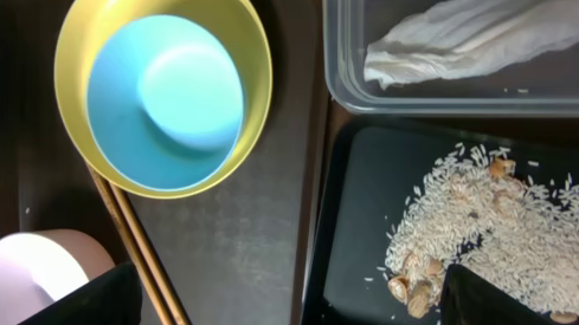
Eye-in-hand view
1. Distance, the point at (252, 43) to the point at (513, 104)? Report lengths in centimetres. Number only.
18.5
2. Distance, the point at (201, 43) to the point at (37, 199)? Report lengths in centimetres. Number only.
22.2
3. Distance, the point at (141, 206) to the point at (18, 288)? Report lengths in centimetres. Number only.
14.4
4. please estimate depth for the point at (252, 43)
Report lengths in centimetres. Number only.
28.0
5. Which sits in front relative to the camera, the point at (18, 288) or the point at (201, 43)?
point at (201, 43)
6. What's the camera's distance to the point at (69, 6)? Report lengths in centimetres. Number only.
32.3
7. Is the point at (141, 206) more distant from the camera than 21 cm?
yes
